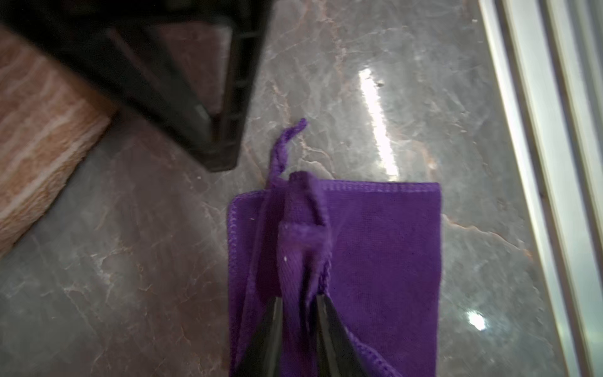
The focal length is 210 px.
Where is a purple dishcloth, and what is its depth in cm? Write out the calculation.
Position in the image: (375, 221)
Edge pixels: (229, 248), (440, 248)
Apparent size = 440 - 229 = 211 px
True size ≈ 15.5 cm
Distance = focal length * true size / apparent size = 210 * 15.5 / 211 = 15.4 cm
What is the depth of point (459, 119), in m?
0.153
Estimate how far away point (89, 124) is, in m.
0.137
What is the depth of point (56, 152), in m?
0.134
